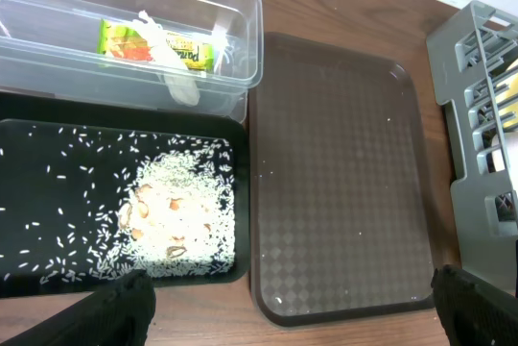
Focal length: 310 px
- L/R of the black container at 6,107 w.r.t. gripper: left
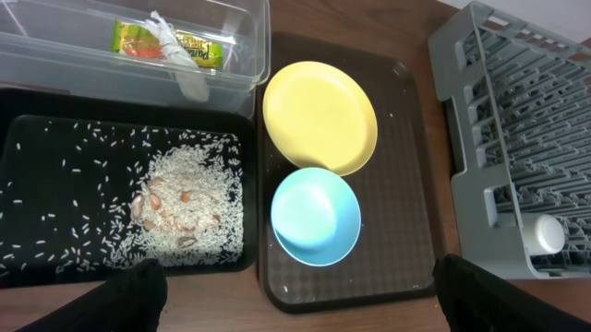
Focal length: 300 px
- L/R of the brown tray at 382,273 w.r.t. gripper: right
